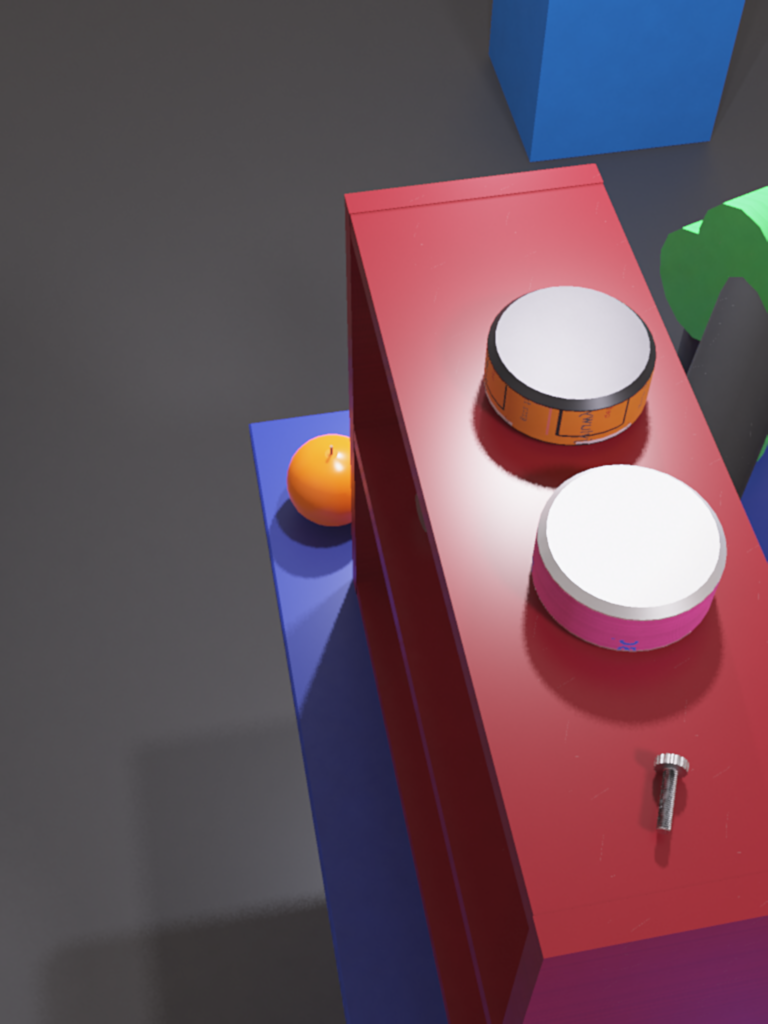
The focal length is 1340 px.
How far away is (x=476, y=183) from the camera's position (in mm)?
791

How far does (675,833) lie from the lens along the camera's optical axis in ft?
1.814

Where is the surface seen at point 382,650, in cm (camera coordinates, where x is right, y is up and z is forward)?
(-0.1, -10.9, 105.4)

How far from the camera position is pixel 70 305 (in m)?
2.214

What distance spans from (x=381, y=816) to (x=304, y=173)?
165.8cm

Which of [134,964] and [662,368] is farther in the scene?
[134,964]

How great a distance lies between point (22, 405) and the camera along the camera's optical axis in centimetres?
208.5

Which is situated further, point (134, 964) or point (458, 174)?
point (458, 174)

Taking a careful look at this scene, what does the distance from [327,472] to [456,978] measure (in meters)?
0.407

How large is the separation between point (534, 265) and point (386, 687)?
1.324 feet

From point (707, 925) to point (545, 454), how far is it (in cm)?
24.3

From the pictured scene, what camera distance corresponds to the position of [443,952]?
0.914 metres

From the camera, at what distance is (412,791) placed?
98.4 centimetres

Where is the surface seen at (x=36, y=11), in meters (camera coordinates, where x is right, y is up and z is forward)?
(-0.702, 1.012, 2.701)

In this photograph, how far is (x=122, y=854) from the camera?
5.435 feet

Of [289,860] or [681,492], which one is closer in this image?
[681,492]

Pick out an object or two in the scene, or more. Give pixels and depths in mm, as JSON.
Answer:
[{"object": "bolt", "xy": [670, 775], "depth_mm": 558}]

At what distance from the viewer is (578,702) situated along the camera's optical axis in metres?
0.589
